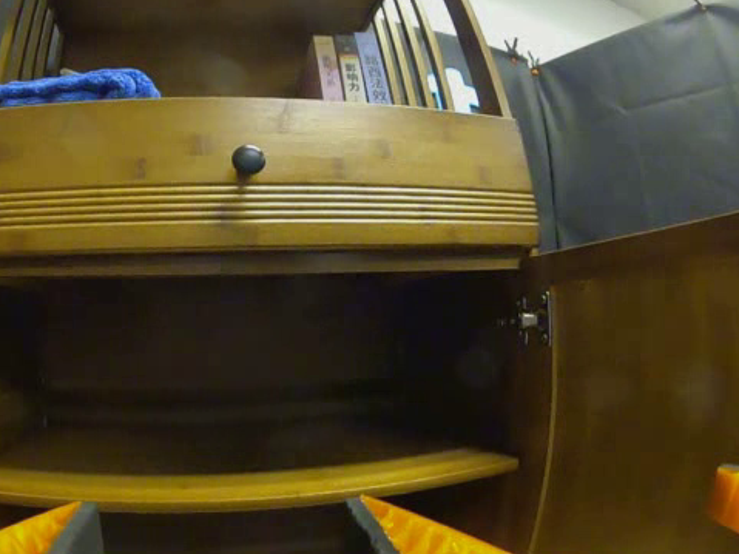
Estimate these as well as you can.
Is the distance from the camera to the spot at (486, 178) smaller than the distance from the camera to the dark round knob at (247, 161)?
No

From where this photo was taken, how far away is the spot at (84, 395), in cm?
63.8 centimeters

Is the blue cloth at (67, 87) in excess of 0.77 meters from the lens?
No

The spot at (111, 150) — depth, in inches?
13.6 inches

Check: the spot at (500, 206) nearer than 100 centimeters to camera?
Yes

